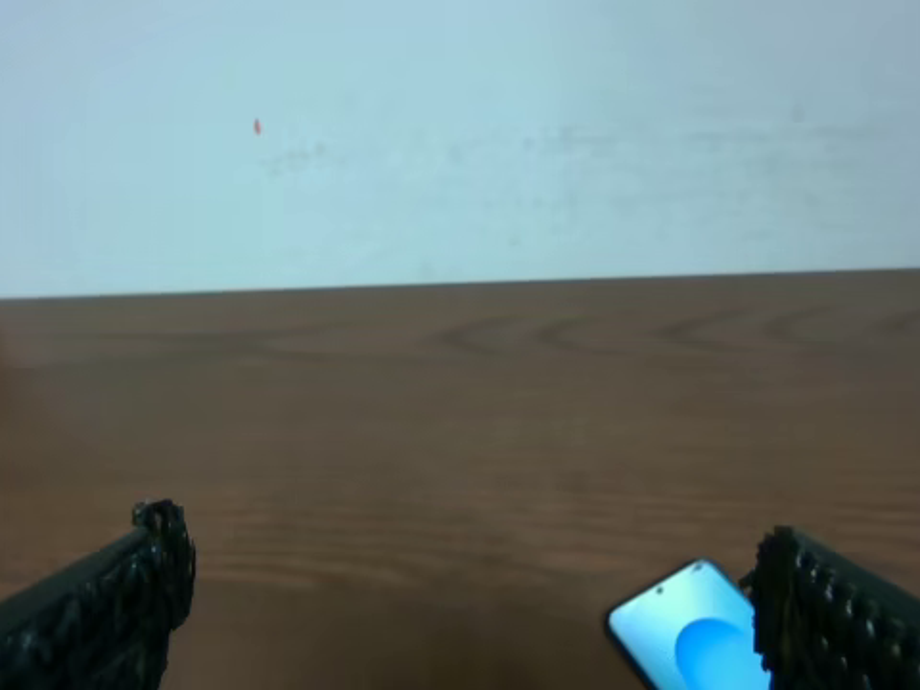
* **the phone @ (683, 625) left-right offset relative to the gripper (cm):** right by 10.9
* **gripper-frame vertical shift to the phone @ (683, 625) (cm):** down by 19.7
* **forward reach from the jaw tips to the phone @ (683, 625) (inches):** 6.0
